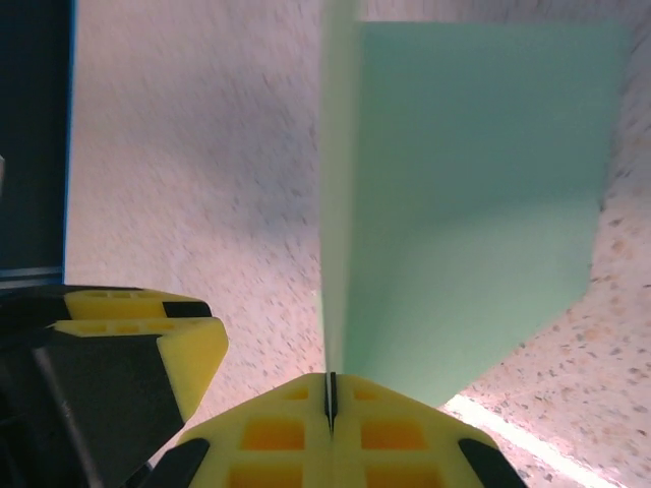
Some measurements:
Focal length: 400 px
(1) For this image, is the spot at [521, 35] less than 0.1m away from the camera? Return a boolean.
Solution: False
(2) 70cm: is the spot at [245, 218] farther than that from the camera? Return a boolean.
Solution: False
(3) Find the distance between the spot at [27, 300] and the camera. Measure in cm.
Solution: Its depth is about 16.4cm.
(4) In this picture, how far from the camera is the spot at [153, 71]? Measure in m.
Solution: Depth: 0.373m.
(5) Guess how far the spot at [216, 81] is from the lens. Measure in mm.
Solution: Depth: 305mm.
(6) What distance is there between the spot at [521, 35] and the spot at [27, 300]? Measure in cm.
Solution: Approximately 22.5cm.
